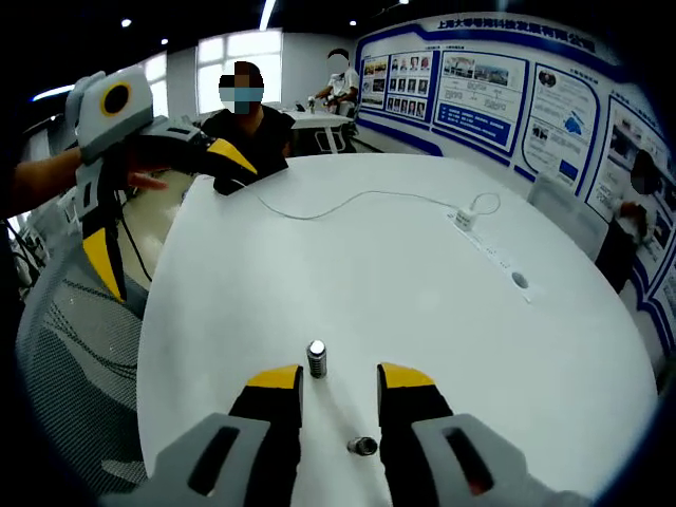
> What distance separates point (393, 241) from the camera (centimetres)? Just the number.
36.6
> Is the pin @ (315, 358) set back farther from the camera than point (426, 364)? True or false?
False
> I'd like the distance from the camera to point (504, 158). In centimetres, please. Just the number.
154.9
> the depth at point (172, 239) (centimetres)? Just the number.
34.0
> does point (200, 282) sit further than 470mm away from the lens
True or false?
False
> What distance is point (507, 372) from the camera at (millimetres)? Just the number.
191
